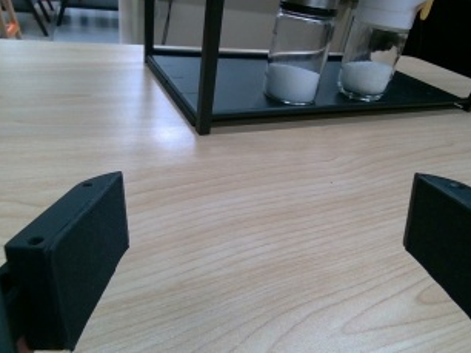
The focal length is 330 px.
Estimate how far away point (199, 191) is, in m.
0.217
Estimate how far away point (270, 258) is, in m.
0.177
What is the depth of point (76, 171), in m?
0.216
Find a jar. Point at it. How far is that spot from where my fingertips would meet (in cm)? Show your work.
Where the fingertips would meet: at (265, 187), depth ≈ 11.2 cm
Jar: at (303, 25), depth ≈ 30.3 cm
Forward = object depth − fingertip depth = 30.3 − 11.2 = 19.1 cm
Right of the fingertips ≈ 5.3 cm
Down from the fingertips ≈ -13.6 cm
Straight-line distance = √(forward² + right² + down²) = √(19.1² + 5.3² + (-13.6)²) = 24.0 cm
